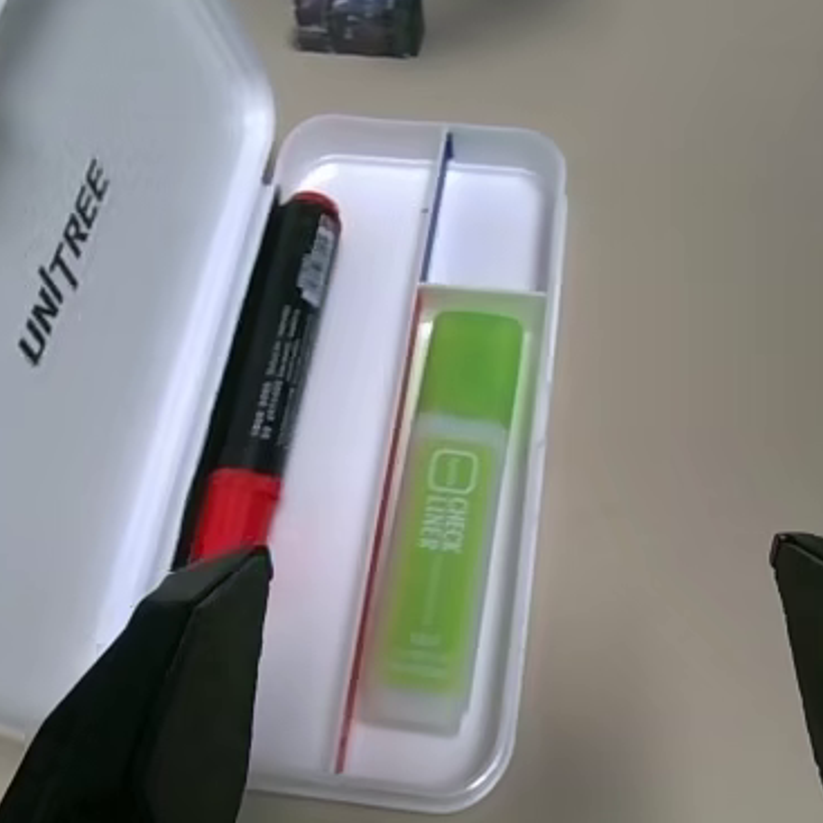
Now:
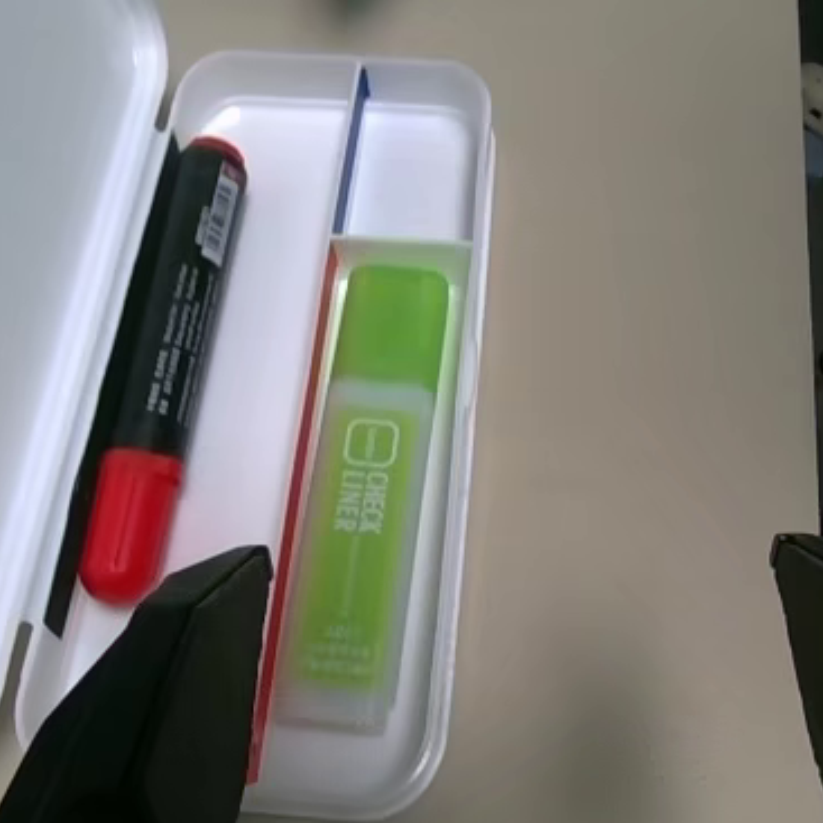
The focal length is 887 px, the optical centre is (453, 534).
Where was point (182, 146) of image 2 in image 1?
[285, 199]
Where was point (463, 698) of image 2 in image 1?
[529, 706]
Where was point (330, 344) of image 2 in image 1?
[416, 381]
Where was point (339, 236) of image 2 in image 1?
[425, 284]
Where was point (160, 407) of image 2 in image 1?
[263, 432]
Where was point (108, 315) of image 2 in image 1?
[218, 348]
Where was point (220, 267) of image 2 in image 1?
[317, 308]
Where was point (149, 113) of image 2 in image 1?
[257, 168]
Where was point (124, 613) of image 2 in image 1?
hidden
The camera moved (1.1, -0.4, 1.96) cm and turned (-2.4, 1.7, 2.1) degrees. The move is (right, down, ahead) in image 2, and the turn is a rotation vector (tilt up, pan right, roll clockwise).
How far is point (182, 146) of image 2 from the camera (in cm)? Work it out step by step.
In image 1: (285, 199)
Lens distortion: small
Corrected for the turn = (285, 199) rotated by (2.4, -1.7, -2.1) degrees = (241, 161)
Disparity in x = 241 − 182 = 59 px
Pixels from centre = 241 − 453 = -212 px
Depth = (focal length × move right − pixels from centre × move ahead) ÷ disparity = (887 × 1.1 − (-212) × 1.96) ÷ 59 = (975.7 − (-415.52)) ÷ 59 = 1391.22 ÷ 59 = 23.6 cm
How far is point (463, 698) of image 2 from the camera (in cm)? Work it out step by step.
In image 1: (529, 706)
Lens distortion: small
Corrected for the turn = (529, 706) rotated by (2.4, -1.7, -2.1) degrees = (508, 665)
Disparity in x = 508 − 463 = 45 px
Pixels from centre = 508 − 453 = 55 px
Depth = (focal length × move right − pixels from centre × move ahead) ÷ disparity = (887 × 1.1 − 55 × 1.96) ÷ 45 = (975.7 − 107.8) ÷ 45 = 867.9 ÷ 45 = 19.3 cm
